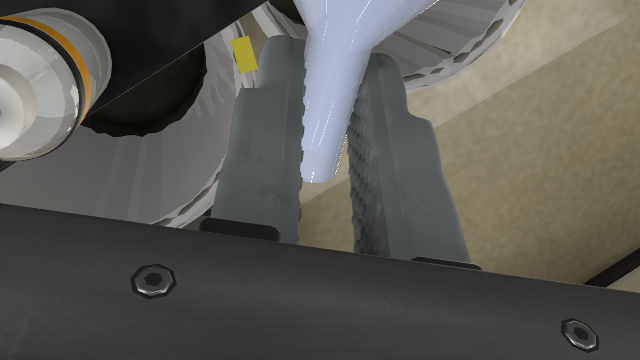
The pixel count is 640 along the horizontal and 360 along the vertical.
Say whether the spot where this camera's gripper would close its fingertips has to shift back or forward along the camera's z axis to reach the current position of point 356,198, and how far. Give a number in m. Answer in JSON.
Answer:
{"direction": "back", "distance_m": 0.030}

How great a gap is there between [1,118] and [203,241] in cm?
22.6

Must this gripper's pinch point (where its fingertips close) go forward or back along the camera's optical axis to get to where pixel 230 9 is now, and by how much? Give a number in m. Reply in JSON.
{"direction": "forward", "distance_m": 0.259}

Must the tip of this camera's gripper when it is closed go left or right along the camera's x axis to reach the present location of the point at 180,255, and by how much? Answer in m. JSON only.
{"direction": "left", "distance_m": 0.018}

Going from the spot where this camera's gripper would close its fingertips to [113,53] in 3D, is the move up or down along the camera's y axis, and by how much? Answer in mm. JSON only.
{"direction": "up", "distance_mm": 64}

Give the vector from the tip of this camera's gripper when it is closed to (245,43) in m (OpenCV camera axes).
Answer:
(-0.097, -0.146, 0.551)

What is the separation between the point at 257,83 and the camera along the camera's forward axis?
12.7 centimetres

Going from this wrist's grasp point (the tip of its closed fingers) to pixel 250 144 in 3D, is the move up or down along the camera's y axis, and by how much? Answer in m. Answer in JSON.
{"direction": "down", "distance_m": 0.021}

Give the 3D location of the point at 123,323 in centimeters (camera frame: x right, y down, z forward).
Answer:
(-2.0, 1.4, 5.5)

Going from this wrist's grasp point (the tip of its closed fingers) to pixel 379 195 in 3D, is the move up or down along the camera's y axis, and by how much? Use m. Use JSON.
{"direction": "down", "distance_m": 0.031}

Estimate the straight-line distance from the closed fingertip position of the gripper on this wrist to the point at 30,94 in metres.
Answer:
0.177

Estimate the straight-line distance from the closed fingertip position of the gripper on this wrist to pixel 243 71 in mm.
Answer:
582

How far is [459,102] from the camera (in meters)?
1.357

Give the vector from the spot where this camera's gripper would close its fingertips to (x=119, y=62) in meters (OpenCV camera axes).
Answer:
(-0.150, -0.059, 0.255)

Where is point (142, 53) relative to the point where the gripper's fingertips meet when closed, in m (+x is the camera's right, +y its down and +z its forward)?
(-0.133, -0.065, 0.256)

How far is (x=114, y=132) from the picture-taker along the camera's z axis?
1.137 m

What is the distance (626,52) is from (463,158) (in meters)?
0.499

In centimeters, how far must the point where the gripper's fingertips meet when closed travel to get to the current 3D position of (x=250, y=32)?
109.2

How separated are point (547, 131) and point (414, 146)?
145.2cm

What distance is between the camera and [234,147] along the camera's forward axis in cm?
10.1
